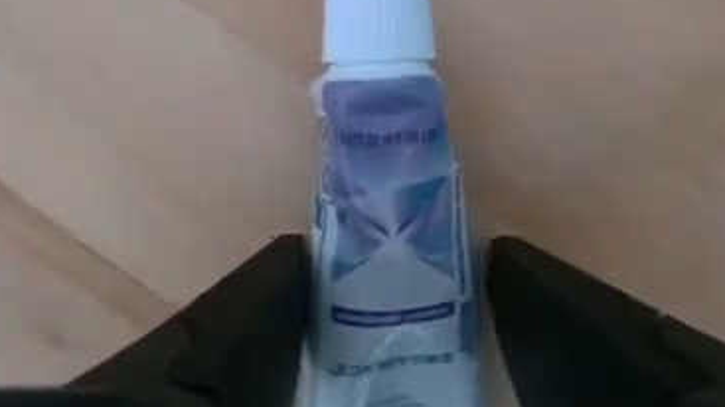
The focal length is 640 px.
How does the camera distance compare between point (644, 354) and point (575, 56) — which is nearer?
point (644, 354)

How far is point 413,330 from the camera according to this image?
0.306 feet

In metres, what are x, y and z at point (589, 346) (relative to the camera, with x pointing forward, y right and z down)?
(0.075, 0.026, 0.016)

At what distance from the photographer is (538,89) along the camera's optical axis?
0.346ft

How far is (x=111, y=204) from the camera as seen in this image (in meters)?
0.110

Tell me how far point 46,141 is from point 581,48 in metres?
0.092

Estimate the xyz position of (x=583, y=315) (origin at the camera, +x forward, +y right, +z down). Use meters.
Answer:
(0.077, 0.026, 0.013)

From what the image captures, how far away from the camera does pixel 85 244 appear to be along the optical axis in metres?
0.111

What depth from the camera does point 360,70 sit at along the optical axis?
0.089m

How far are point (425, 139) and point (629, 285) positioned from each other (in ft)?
0.150

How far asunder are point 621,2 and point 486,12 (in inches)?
0.86

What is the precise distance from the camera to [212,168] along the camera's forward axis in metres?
0.109

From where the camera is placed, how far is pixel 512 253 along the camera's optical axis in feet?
0.323

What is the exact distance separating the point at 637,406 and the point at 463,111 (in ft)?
0.180

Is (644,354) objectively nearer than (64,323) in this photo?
Yes

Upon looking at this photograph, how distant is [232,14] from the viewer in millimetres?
106

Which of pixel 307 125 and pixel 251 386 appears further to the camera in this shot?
pixel 307 125

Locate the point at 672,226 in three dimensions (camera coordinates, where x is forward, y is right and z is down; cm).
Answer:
(10.7, 5.1, 0.4)

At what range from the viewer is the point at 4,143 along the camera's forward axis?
0.359 feet

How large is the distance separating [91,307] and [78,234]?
0.51 inches

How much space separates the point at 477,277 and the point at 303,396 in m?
0.034
